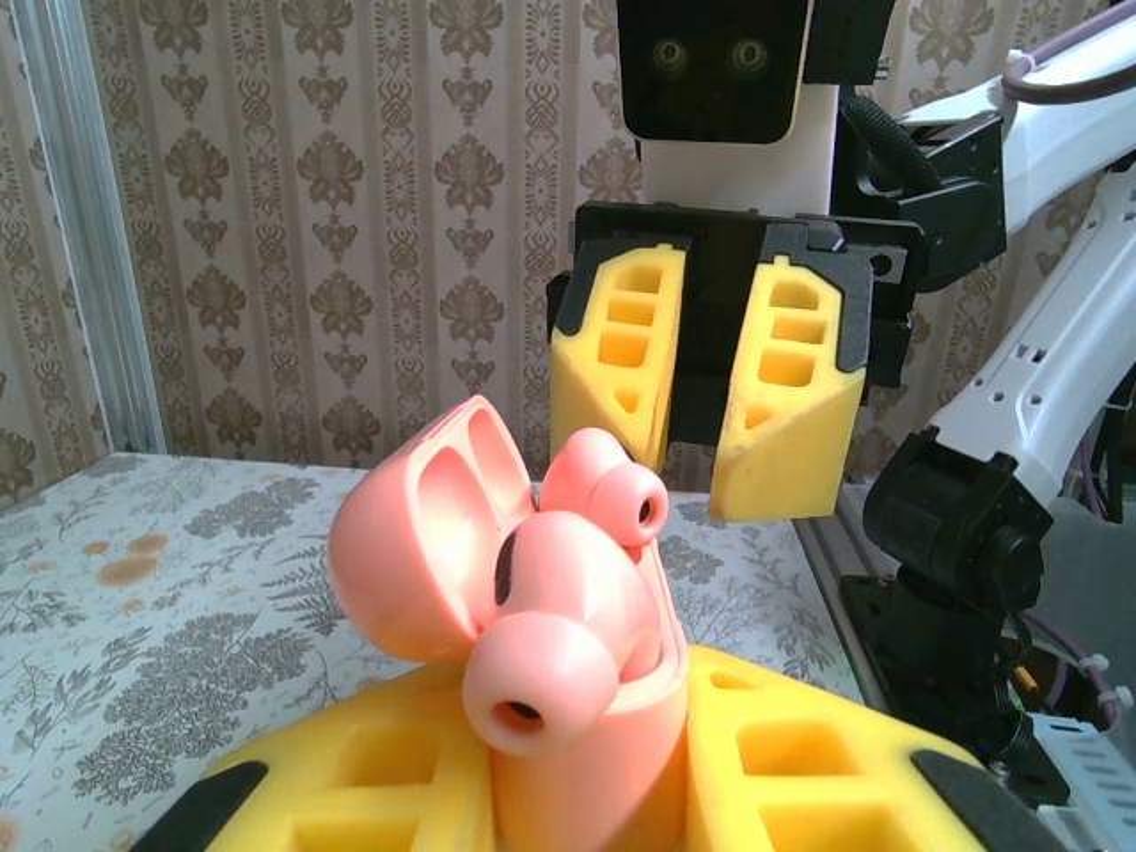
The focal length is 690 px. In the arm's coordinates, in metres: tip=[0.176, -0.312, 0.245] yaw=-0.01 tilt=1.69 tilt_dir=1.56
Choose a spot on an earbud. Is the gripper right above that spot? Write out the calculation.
Earbud: at (574, 631)
Going straight down, the gripper lands at: (587, 680)
Offset right in the picture ≈ -0.002 m
Offset up in the picture ≈ -0.029 m, after correcting for the viewing angle (in raw pixels, the point is above the landing spot)
Picture right, in the arm's axes = (cos(yaw), sin(yaw)) = (cos(-0.01), sin(-0.01)) = (1.000, -0.010)
Picture up, in the arm's axes = (-sin(yaw), cos(yaw)) = (0.010, 1.000)
Move = offset right × picture right + offset up × picture up = -0.002 × (1.000, -0.010) + (-0.029) × (0.010, 1.000) = (-0.002, -0.029) m
New position = tip + move = (0.176, -0.312) + (-0.002, -0.029) = (0.174, -0.341) m
Length of the move = √((-0.002)² + (-0.029)²) = 0.029 m
Lined up (within 0.02 m)? 0.029 ≥ 0.02, so no
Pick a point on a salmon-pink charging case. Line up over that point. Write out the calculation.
Salmon-pink charging case: at (419, 531)
Going straight down, the gripper lands at: (587, 680)
Offset right in the picture ≈ -0.015 m
Offset up in the picture ≈ -0.023 m, after correcting for the viewing angle (in raw pixels, the point is above the landing spot)
Picture right, in the arm's axes = (cos(yaw), sin(yaw)) = (cos(-0.01), sin(-0.01)) = (1.000, -0.010)
Picture up, in the arm's axes = (-sin(yaw), cos(yaw)) = (0.010, 1.000)
Move = offset right × picture right + offset up × picture up = -0.015 × (1.000, -0.010) + (-0.023) × (0.010, 1.000) = (-0.015, -0.023) m
New position = tip + move = (0.176, -0.312) + (-0.015, -0.023) = (0.161, -0.335) m
Length of the move = √((-0.015)² + (-0.023)²) = 0.027 m
Lined up already (within 0.02 m)? 0.027 ≥ 0.02, so no
